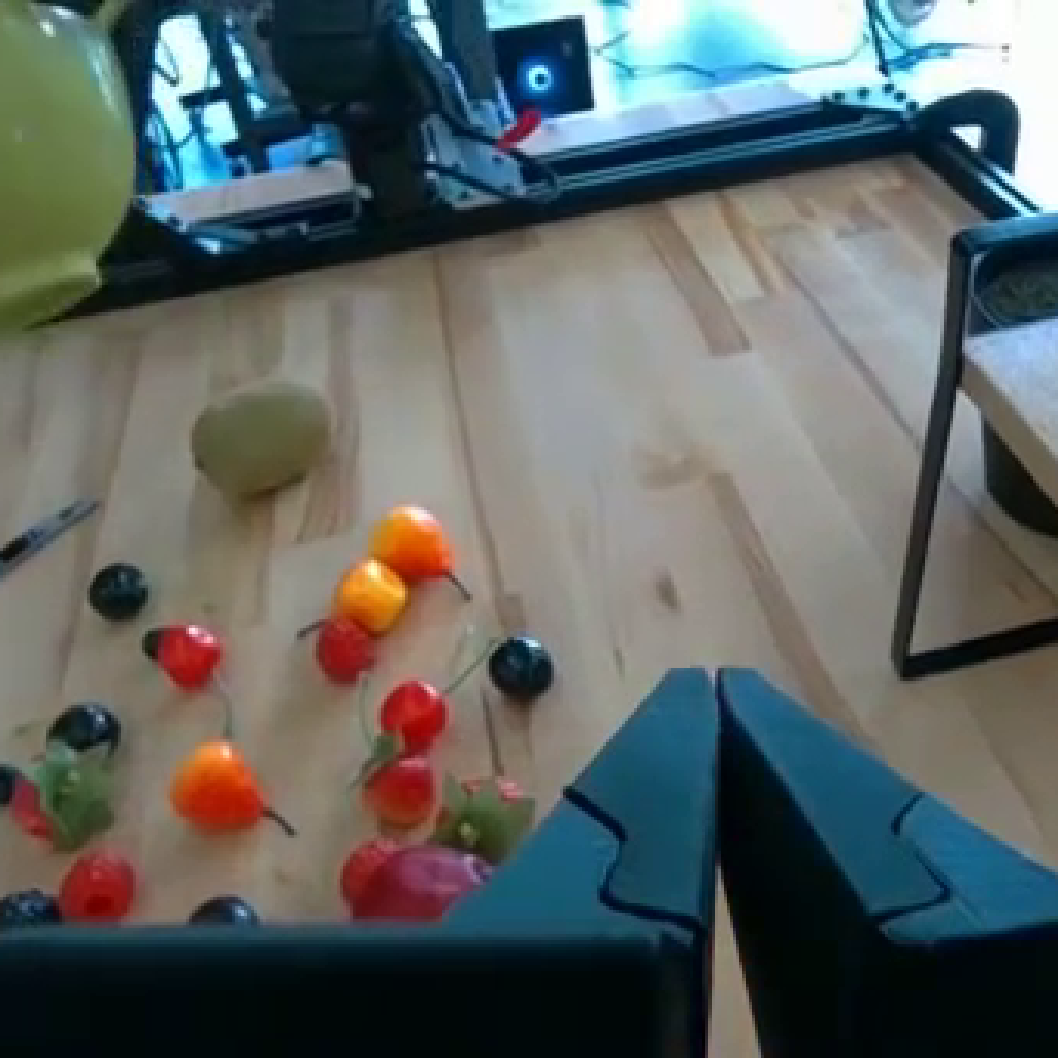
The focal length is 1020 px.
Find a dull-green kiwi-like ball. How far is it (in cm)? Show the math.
Position in the image: (258, 434)
Edges: (192, 461), (330, 415)
Apparent size = sqrt((330 - 192)^2 + (461 - 415)^2) = 145 px
Physical size ≈ 6.8 cm
Depth = focal length * physical size / apparent size = 1020 * 6.8 / 145 = 47.8 cm
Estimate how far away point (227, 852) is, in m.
0.36
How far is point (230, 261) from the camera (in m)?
0.67
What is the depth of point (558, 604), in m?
0.43
